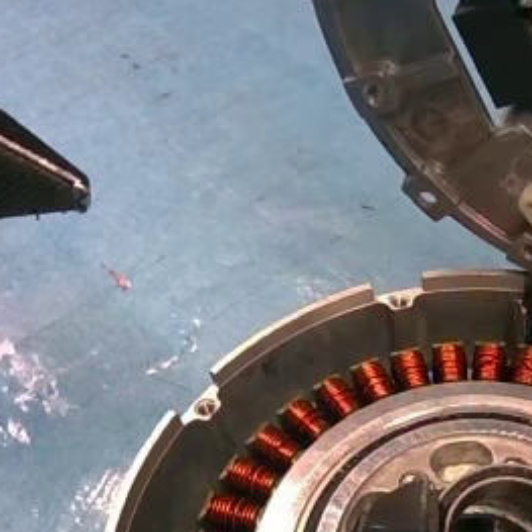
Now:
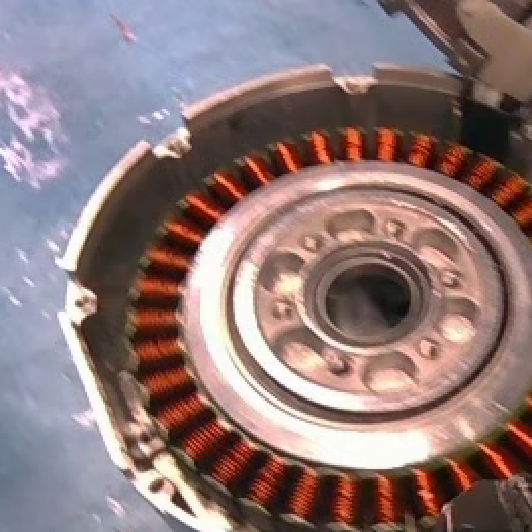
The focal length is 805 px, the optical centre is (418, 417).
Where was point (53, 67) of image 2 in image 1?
[45, 331]
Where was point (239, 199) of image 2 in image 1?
[291, 457]
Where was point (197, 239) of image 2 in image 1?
[248, 517]
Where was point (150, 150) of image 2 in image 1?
[177, 418]
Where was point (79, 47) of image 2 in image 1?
[73, 303]
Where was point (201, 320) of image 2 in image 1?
out of view
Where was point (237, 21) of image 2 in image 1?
[240, 247]
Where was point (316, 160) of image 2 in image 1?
[374, 396]
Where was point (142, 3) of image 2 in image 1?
[136, 246]
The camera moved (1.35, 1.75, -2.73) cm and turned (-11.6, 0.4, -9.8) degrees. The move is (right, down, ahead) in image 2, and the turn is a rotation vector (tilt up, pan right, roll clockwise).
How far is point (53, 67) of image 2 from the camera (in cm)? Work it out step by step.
In image 1: (45, 331)
Lens distortion: too large to triangulate
Estimated depth ≈ 18.6 cm
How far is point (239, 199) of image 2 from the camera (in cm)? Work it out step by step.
In image 1: (291, 457)
Lens distortion: small
Without the rotation = (291, 457) rotated by (11.6, -0.4, 9.8) degrees = (293, 271)
Parallax in y = 271 − 199 = 72 px
Pixels from centre = 271 − 417 = -146 px
Depth = (focal length × move down − pixels from centre × move ahead) / parallax = (805 × 1.75 − (-146) × (-2.73)) / 72 = (1408.75 − 398.58) / 72 = 1010.17 / 72 = 14.0 cm
